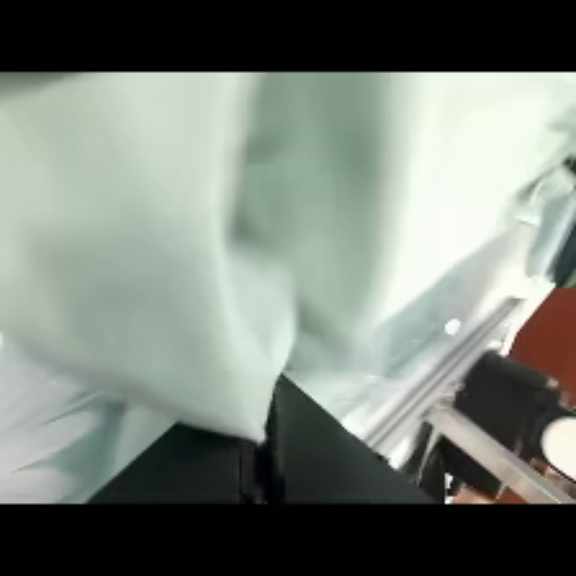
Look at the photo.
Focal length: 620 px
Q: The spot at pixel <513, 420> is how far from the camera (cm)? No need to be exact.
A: Roughly 58 cm.
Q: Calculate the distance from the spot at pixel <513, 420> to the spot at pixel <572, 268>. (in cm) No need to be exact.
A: roughly 44 cm
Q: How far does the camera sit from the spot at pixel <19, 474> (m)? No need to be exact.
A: Close to 0.19 m.
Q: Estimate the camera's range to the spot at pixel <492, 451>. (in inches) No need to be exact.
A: The spot at pixel <492, 451> sits about 21 in away.
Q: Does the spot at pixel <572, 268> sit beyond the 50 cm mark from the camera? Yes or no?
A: Yes
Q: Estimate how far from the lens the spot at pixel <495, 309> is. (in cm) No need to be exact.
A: Roughly 65 cm from the viewpoint.
